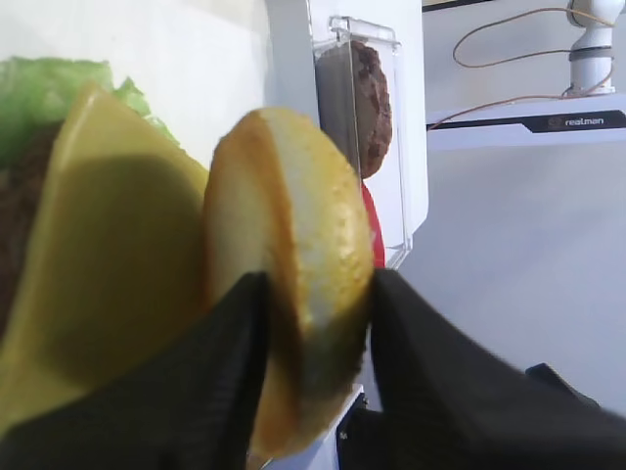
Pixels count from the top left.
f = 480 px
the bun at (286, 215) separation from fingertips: 1.2 in.
